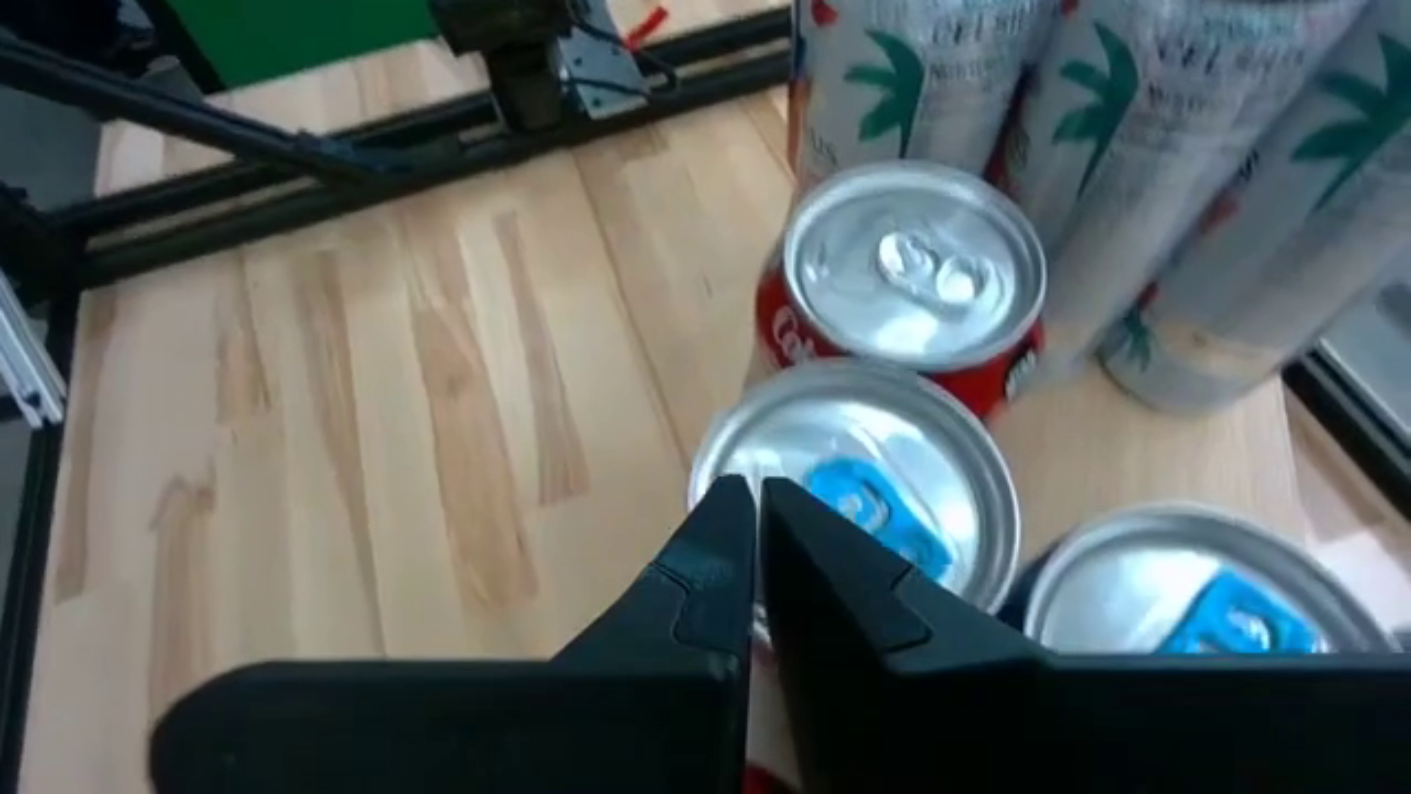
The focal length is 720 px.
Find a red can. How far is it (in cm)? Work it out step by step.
Location: (905, 279)
Endpoints: (772, 254), (1038, 306)
Size in the image = sqrt((1038 - 772)^2 + (306 - 254)^2) = 271 px
True size: about 5.6 cm
Depth = focal length * true size / size in the image = 720 * 5.6 / 271 = 14.9 cm
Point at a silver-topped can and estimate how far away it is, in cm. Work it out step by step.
Location: (845, 426)
Endpoints: (724, 413), (1019, 516)
Size in the image = sqrt((1019 - 724)^2 + (516 - 413)^2) = 312 px
True size: about 5.0 cm
Depth = focal length * true size / size in the image = 720 * 5.0 / 312 = 11.5 cm
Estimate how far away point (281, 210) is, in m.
0.528
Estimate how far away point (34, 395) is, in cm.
46.3
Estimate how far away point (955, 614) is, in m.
0.065
